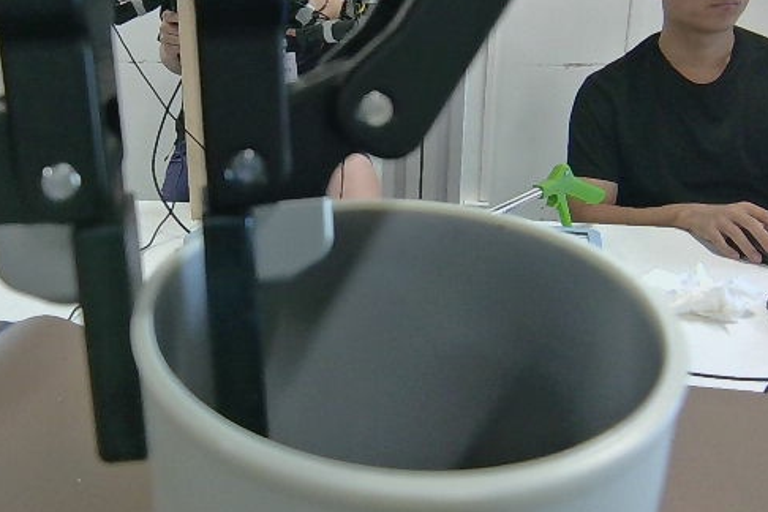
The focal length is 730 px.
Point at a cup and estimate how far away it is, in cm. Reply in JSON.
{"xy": [476, 381], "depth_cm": 15.4}
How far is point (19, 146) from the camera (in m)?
0.100
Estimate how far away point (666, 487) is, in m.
0.476
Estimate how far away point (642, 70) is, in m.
1.397
